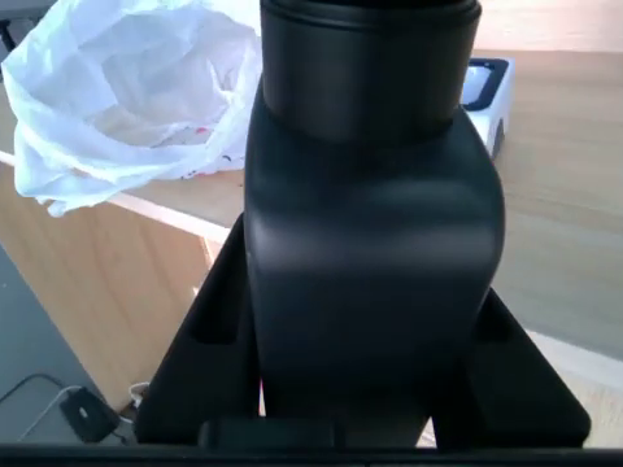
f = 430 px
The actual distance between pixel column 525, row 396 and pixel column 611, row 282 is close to 20.4 cm.
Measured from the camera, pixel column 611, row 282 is 23.2 cm away.
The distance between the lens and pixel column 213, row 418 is 6.6 cm.
